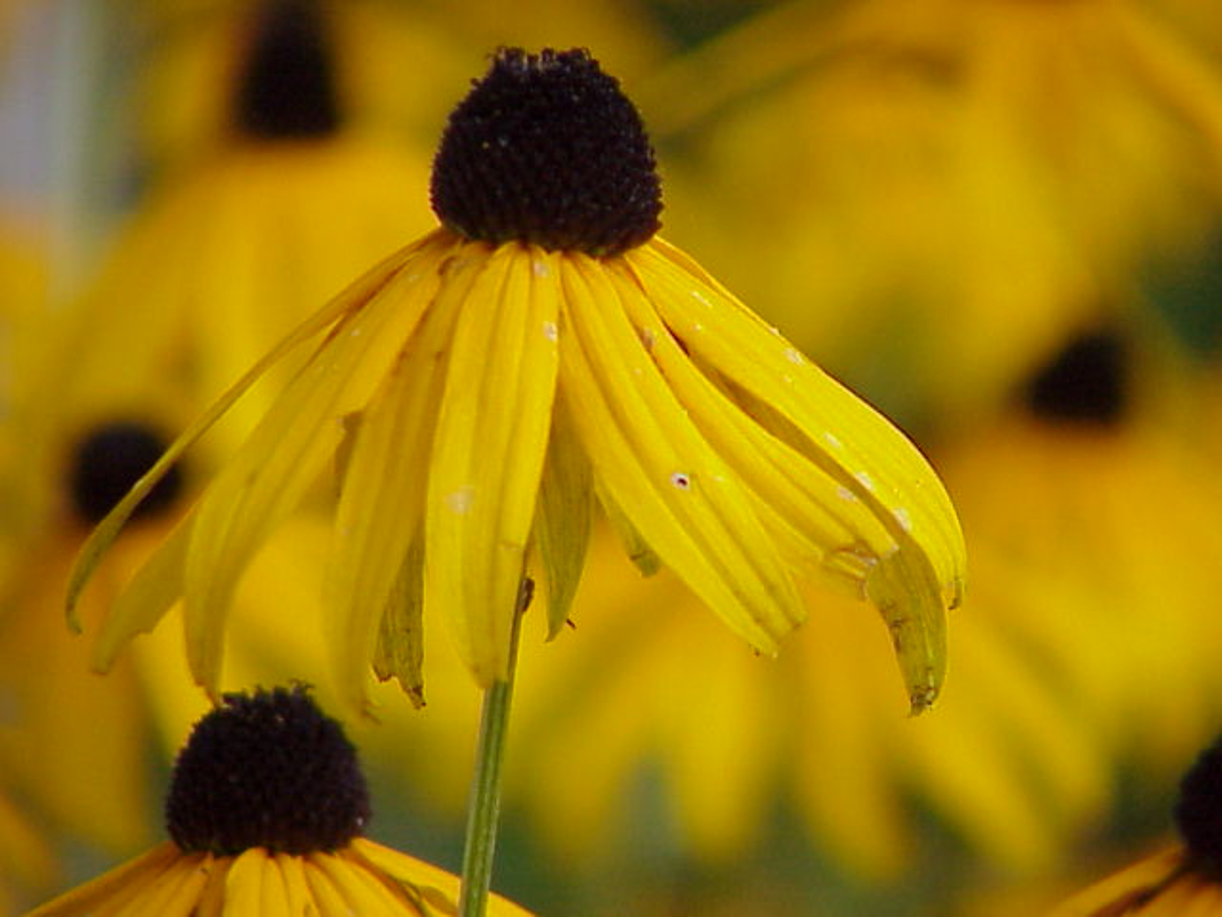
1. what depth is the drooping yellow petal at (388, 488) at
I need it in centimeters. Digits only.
26.7
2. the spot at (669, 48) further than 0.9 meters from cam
No.
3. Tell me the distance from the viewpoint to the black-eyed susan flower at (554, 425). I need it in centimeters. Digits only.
27.8
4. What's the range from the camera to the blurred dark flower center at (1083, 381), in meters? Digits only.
0.585
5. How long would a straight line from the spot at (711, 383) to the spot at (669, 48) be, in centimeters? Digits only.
33.8
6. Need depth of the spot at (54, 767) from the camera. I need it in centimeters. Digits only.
49.3
